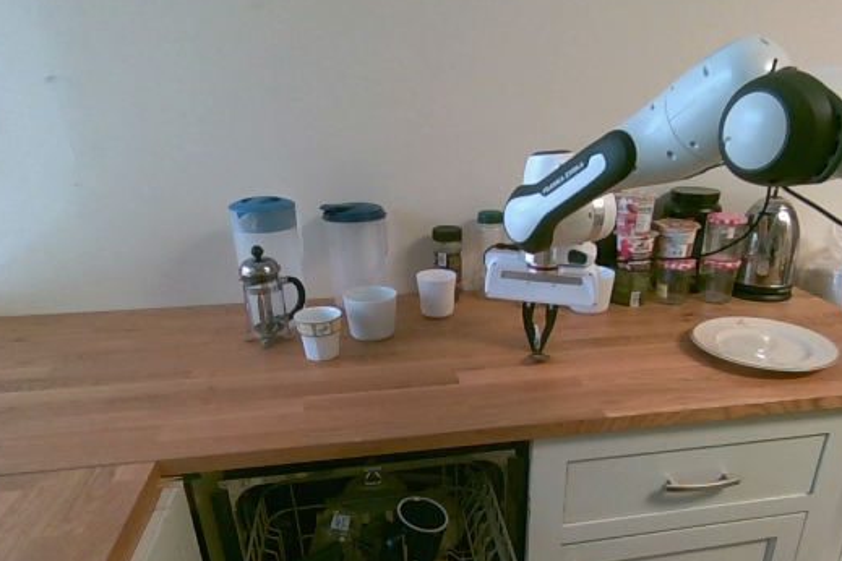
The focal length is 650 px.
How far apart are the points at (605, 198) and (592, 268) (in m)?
0.146
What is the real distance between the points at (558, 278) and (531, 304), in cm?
7.1
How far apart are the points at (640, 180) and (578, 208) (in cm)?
9.1
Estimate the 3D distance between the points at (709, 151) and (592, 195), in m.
0.148
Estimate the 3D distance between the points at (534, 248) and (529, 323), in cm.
24.1
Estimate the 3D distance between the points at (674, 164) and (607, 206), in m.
0.194
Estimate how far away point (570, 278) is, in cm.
109.9
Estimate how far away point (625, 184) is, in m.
0.808
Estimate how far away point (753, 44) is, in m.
0.672
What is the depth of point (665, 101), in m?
0.752
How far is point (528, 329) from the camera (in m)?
1.167
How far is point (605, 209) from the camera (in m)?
0.961
